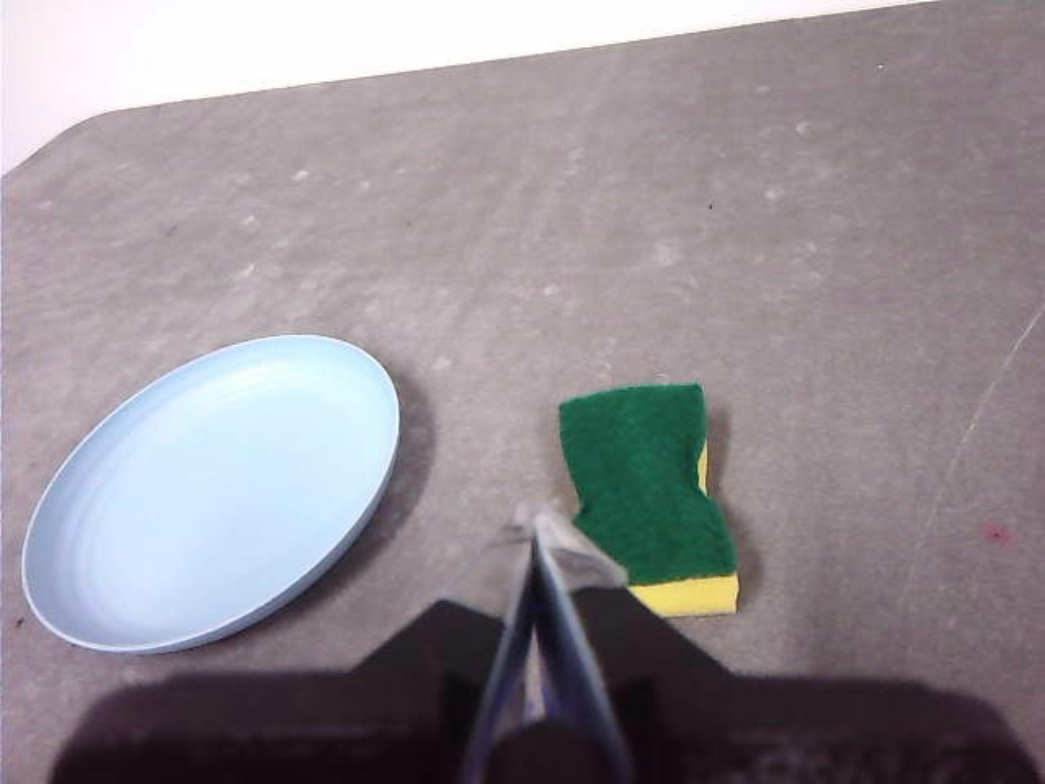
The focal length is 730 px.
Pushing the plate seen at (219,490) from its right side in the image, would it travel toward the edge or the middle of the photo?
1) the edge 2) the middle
1)
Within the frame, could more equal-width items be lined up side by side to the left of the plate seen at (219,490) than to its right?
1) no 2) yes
1)
